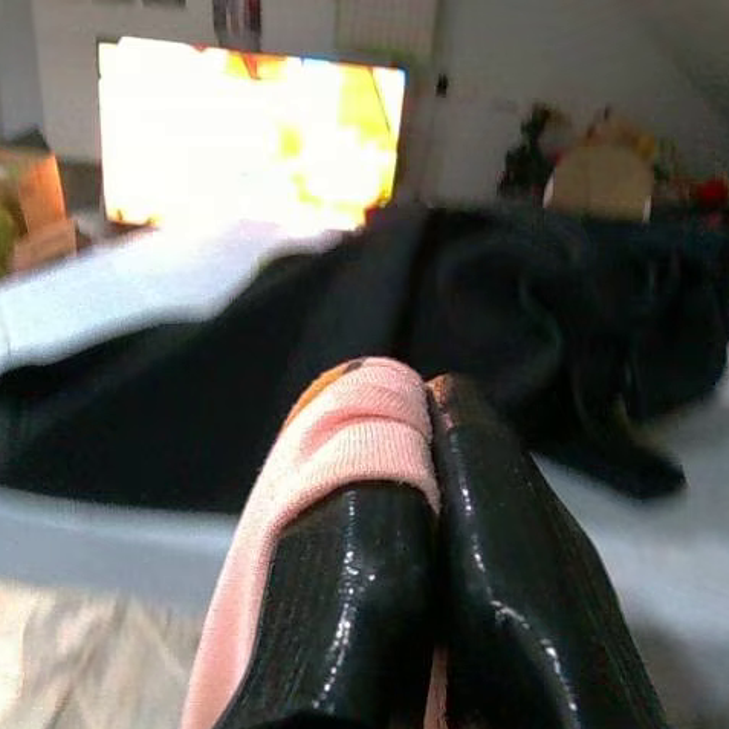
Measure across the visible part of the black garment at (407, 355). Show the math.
True size ≈ 34.7 cm
Edge pixels: (10, 370), (727, 344)
Size in pixels = √((727 − 10)² + (370 − 344)²) = 717 px
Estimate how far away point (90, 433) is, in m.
0.243
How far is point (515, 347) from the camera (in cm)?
26.3
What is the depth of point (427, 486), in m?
0.066
